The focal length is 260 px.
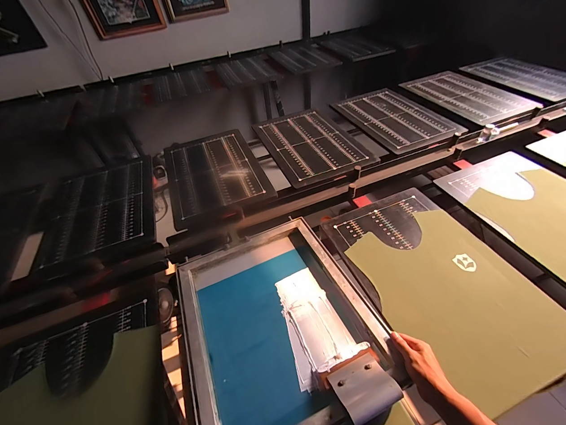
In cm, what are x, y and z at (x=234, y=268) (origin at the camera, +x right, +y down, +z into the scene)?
(-14.1, 16.2, 74.9)

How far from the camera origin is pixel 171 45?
1916 millimetres

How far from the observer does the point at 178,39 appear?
6.289 ft

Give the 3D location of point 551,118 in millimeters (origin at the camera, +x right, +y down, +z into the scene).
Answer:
(1263, -442, 1219)

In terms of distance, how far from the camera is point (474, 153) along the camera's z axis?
124.8 cm

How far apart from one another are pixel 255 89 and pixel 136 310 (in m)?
2.07

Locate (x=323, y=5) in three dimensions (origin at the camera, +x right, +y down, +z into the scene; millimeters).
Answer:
(317, -1639, 2056)

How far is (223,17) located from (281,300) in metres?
2.20

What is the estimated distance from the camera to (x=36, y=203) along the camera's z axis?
1.06m

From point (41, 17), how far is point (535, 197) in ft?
8.96

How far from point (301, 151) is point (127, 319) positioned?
2.905 feet

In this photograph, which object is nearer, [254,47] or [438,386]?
[438,386]

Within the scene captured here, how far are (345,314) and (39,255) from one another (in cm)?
101.5

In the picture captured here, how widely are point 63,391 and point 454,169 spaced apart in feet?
4.69

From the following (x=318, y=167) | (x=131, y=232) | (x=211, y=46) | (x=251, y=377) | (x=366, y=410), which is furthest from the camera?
(x=211, y=46)

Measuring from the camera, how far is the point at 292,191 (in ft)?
3.29

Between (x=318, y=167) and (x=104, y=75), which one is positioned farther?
(x=104, y=75)

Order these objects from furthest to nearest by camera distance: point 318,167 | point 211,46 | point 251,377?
1. point 211,46
2. point 318,167
3. point 251,377

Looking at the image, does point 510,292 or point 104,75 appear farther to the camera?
point 104,75

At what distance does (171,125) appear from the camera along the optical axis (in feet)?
7.01

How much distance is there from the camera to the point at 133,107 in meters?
1.63

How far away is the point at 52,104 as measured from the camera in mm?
1794

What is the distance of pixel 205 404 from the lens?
49.3 cm
